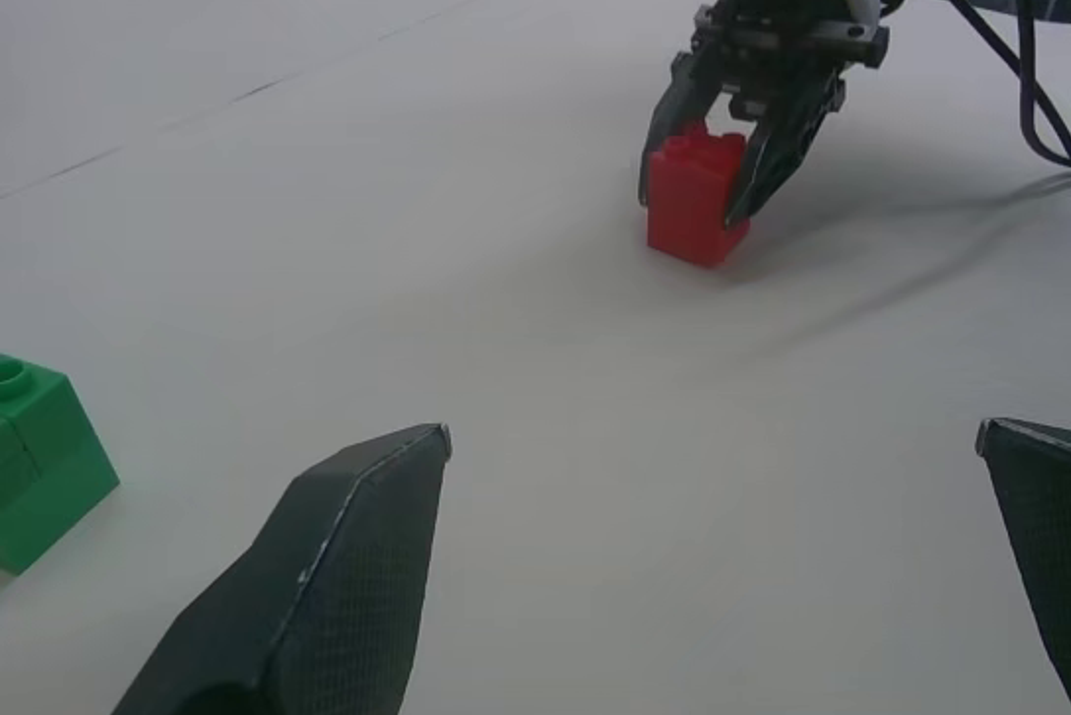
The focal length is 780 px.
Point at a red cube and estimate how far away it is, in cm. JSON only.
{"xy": [697, 195], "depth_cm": 27.4}
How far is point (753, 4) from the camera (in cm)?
27.4
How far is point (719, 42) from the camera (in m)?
0.284
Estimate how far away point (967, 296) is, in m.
0.296
